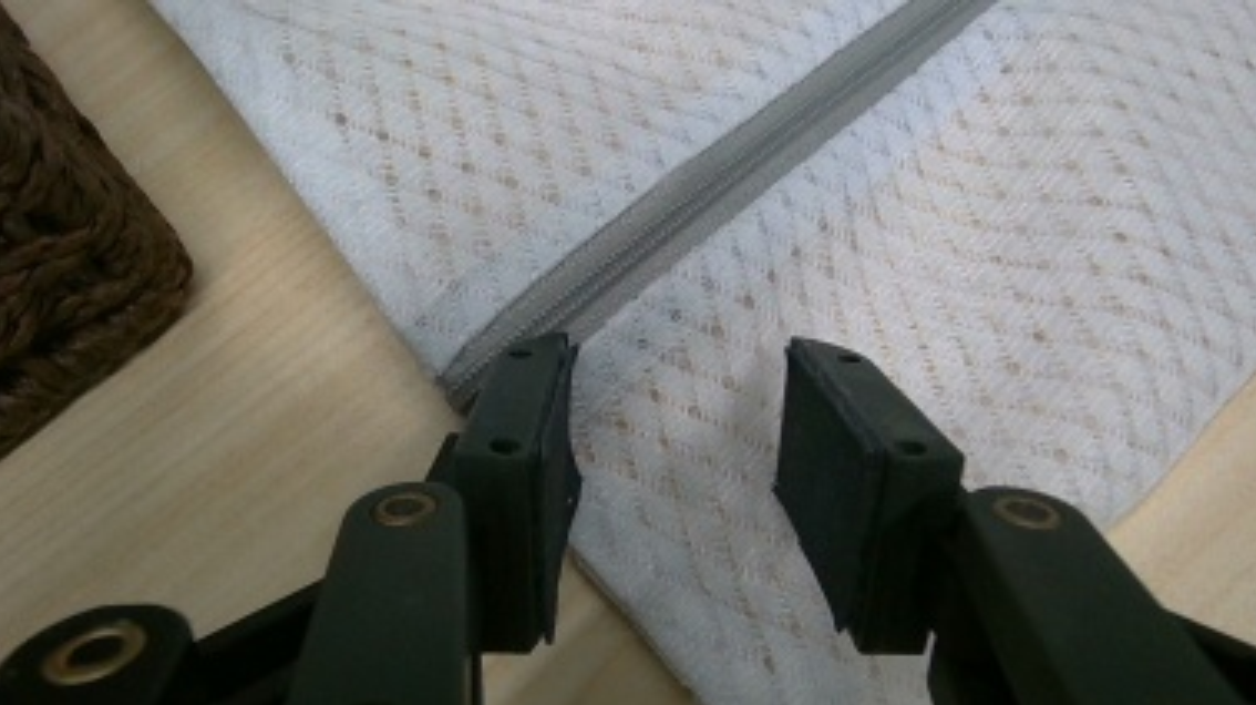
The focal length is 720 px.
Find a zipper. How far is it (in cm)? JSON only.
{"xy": [579, 290], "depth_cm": 10.7}
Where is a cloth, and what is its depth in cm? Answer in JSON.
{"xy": [1048, 237], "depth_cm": 12.6}
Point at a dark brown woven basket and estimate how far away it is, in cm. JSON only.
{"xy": [58, 257], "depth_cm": 9.3}
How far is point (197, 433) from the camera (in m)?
0.114
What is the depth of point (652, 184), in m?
0.113
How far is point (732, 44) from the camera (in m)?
0.124
